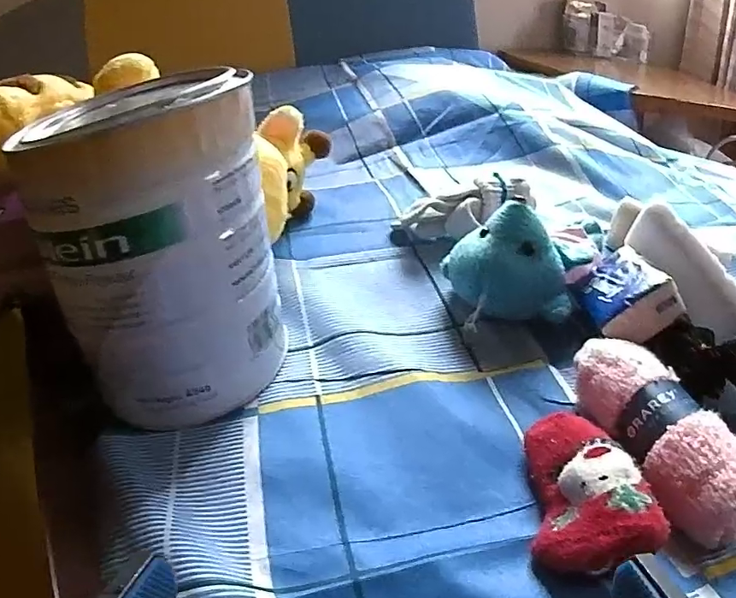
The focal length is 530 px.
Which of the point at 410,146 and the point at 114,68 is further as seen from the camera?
the point at 410,146

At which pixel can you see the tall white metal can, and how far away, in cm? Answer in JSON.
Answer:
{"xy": [159, 249], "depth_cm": 21.2}

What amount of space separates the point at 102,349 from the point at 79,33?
2.870ft

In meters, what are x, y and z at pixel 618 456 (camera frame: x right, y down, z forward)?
(0.099, 0.059, 0.182)

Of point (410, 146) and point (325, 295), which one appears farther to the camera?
point (410, 146)

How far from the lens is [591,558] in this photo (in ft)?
0.513

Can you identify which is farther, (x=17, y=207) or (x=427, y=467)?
(x=17, y=207)

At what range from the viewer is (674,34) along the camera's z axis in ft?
4.282

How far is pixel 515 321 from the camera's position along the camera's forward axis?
0.324m

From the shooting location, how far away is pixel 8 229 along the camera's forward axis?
10.21 inches

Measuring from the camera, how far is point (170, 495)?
222 millimetres

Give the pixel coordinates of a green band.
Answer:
(116, 240)

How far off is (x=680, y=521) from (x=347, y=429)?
0.165 metres

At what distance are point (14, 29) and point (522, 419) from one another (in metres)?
1.100

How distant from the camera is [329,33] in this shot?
0.899 meters

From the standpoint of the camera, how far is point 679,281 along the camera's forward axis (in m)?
0.278

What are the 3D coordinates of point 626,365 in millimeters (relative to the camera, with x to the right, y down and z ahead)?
(127, 29, 235)

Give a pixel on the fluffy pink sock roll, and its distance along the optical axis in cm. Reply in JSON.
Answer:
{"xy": [672, 437], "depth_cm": 19.5}

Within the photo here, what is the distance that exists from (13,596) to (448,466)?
22.5 cm

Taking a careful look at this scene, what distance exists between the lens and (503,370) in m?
0.289
